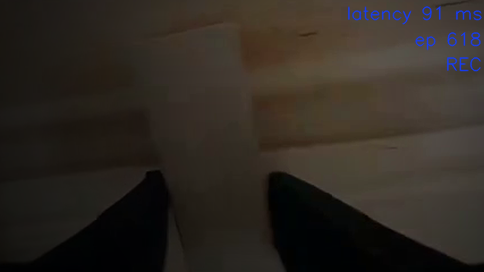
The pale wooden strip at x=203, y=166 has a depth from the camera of 4 inches.
